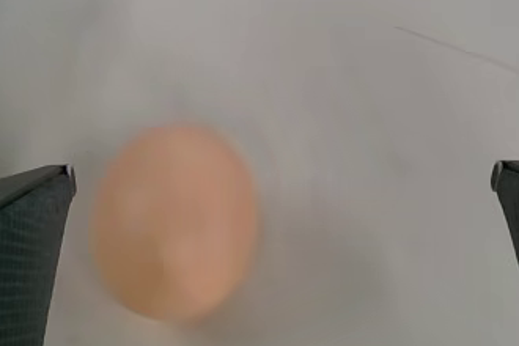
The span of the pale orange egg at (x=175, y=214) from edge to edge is 39 millimetres.
